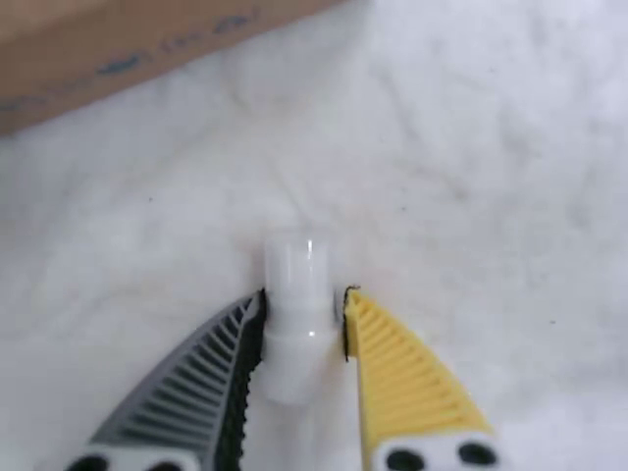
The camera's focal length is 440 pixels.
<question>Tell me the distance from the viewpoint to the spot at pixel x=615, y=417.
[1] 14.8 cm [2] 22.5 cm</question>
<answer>1</answer>
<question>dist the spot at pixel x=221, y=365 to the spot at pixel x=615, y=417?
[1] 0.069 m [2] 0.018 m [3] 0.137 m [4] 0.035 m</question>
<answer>3</answer>
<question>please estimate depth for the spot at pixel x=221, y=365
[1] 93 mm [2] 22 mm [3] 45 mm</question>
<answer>1</answer>
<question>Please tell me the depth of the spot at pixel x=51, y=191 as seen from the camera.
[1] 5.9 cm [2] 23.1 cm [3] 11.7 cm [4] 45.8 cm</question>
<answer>3</answer>
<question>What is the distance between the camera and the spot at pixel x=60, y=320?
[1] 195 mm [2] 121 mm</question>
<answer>2</answer>
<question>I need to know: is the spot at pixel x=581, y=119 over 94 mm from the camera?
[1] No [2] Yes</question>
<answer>2</answer>
